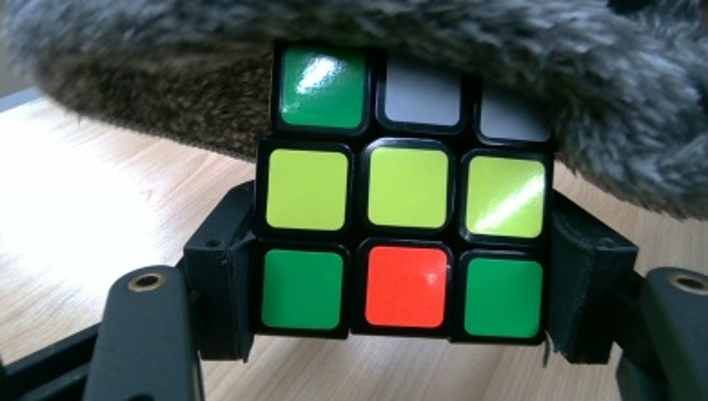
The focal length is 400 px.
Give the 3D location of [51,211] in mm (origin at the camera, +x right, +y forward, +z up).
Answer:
(-197, 252, -7)

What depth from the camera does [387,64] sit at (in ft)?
0.270

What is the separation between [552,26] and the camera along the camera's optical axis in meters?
0.084

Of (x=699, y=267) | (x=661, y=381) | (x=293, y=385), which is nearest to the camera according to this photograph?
(x=661, y=381)

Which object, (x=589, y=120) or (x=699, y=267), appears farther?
(x=699, y=267)

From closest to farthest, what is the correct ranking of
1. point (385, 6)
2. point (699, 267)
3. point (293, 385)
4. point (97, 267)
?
1. point (385, 6)
2. point (293, 385)
3. point (699, 267)
4. point (97, 267)

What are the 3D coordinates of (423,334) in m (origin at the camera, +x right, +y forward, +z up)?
(0.015, 0.085, -0.029)

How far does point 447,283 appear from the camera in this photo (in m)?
0.083

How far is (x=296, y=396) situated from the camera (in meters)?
0.154

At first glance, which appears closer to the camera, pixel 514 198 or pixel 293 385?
pixel 514 198

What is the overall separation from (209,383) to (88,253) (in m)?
0.120

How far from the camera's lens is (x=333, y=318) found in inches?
3.28

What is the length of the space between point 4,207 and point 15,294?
9.3 cm

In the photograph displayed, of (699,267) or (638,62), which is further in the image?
(699,267)

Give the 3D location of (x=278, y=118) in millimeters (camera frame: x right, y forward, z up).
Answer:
(-16, 82, 17)

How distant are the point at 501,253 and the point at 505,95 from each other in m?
0.033

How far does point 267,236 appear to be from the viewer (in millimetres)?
83

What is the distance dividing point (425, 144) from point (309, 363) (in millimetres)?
119

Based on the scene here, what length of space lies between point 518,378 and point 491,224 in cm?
10.2

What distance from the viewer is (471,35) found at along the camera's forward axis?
0.288 feet

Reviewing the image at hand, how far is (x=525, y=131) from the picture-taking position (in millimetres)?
84

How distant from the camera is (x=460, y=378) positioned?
0.511 ft

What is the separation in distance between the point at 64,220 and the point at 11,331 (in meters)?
0.080
